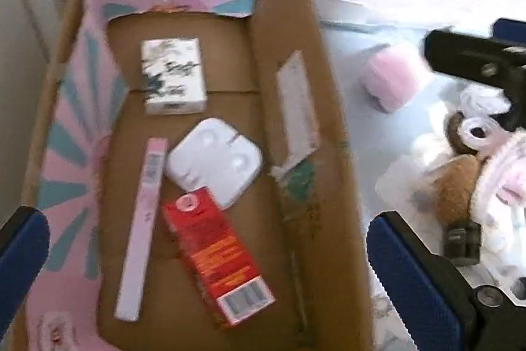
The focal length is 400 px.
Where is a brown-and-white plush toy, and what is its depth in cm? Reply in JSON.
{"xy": [474, 159], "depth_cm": 33.4}
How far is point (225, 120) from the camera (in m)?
0.373
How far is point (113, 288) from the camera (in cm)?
28.4
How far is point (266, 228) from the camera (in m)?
0.325
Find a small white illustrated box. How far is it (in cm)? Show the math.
Position in the image: (171, 76)
Edges: (144, 77), (203, 74)
Apparent size = √((203 − 144)² + (77 − 74)²) = 59 px
Physical size ≈ 5.6 cm
Depth = focal length × physical size / apparent size = 400 × 5.6 / 59 = 38.0 cm
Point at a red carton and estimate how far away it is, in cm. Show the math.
Position in the image: (216, 260)
Edges: (191, 270), (242, 242)
Apparent size = √((242 − 191)² + (270 − 242)²) = 58 px
Physical size ≈ 4.2 cm
Depth = focal length × physical size / apparent size = 400 × 4.2 / 58 = 29.0 cm
